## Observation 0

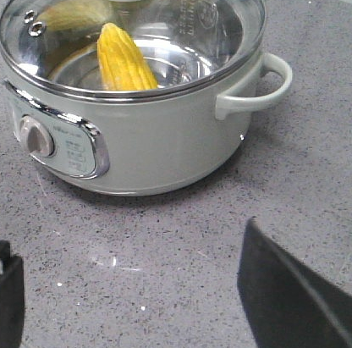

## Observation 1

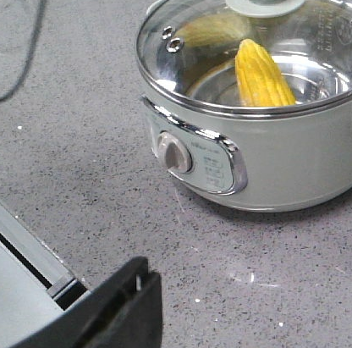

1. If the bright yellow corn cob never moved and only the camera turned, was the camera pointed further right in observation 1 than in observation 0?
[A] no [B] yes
[A]
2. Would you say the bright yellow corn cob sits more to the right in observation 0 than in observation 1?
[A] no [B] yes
[A]
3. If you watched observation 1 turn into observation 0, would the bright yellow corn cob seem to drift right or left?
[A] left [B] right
[A]
